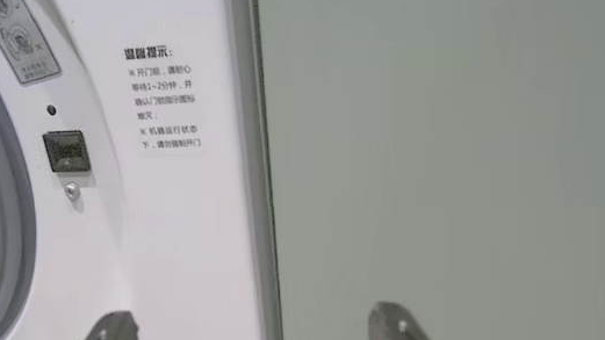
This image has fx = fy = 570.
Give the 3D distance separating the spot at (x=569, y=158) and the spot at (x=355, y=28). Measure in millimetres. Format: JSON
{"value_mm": 109}
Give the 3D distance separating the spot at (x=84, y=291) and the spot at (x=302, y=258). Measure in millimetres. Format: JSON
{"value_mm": 145}
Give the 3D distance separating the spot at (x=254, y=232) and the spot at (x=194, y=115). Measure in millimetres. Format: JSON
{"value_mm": 66}
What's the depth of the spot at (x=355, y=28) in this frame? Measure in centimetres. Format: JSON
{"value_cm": 24.4}
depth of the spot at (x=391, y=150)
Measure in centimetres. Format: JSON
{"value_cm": 26.2}
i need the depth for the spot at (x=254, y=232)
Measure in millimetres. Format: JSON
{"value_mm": 286}
